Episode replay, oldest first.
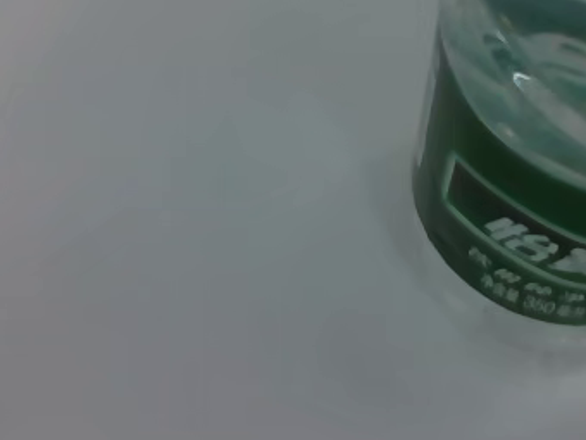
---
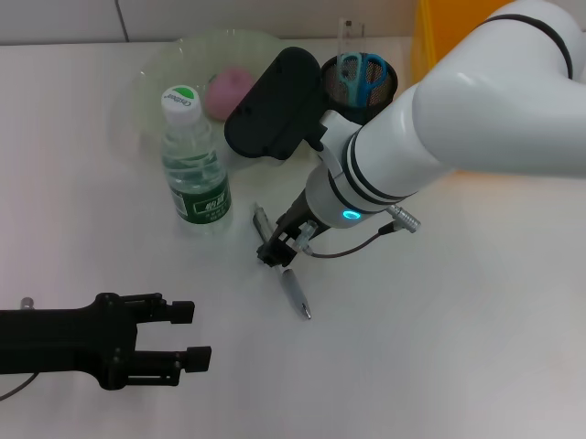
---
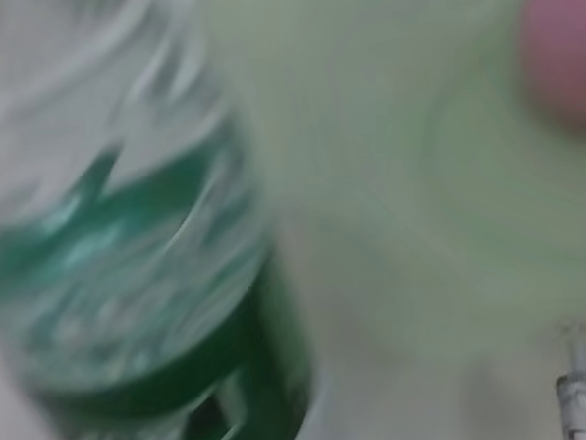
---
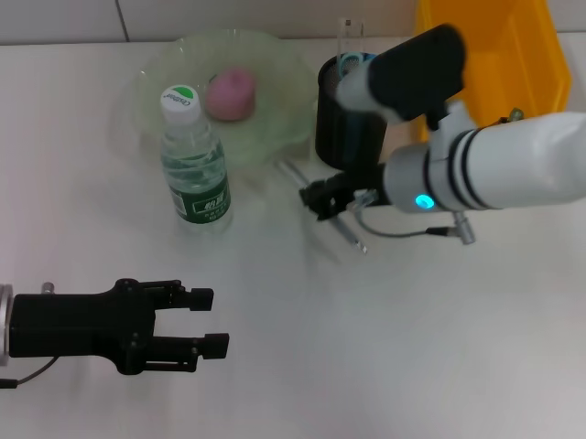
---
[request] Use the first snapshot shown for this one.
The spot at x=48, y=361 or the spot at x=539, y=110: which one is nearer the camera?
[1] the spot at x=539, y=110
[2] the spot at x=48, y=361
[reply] 1
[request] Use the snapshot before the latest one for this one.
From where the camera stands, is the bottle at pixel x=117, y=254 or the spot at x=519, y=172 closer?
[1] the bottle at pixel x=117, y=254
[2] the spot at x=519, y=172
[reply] 1
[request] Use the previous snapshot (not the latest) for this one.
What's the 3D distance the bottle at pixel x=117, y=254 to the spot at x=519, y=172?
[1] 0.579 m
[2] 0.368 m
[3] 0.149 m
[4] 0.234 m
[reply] 3
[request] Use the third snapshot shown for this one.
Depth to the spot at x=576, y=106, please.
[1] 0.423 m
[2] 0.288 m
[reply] 2
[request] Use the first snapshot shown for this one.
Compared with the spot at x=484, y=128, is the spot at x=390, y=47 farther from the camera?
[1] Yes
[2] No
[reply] 1
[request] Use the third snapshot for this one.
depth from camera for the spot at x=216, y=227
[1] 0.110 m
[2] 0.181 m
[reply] 2
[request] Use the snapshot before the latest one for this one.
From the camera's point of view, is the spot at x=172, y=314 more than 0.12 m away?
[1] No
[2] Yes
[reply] 2
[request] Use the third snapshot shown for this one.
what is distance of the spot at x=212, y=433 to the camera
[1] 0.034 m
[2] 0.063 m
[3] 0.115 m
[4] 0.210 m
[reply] 4
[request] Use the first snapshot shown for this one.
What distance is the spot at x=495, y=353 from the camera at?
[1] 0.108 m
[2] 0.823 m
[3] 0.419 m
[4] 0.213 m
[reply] 4
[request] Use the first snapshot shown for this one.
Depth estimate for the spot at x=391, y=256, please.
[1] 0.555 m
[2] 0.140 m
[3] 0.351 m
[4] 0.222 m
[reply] 4
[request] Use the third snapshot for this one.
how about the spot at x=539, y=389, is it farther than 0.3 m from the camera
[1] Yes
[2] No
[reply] 2
